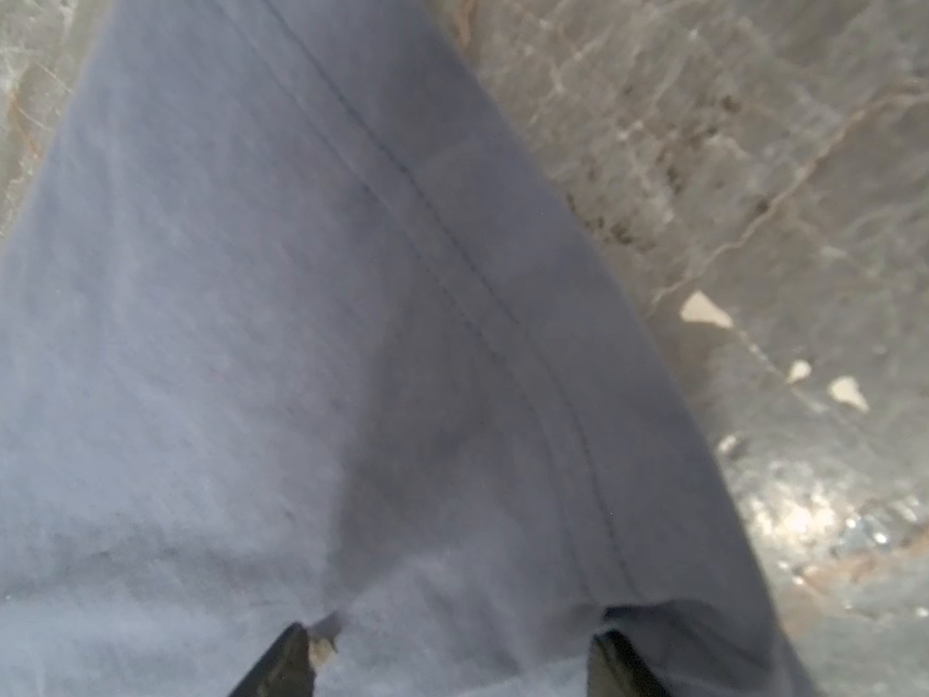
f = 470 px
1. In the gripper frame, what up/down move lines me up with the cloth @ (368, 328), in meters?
0.054 up
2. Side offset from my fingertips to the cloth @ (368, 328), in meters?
0.017 left
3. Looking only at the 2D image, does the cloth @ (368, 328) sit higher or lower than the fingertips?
Higher
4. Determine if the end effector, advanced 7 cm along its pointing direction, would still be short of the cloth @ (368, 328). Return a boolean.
False
